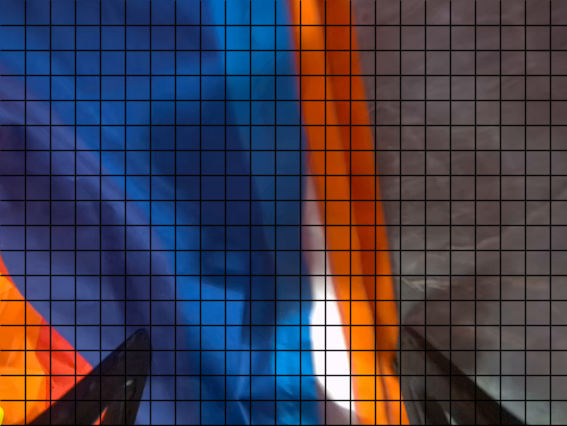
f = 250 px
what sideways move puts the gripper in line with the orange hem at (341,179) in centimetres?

Right 2.9 cm

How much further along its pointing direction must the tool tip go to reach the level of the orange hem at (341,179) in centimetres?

2.8 cm

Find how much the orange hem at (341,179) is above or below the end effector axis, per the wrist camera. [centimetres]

Up 5.1 cm

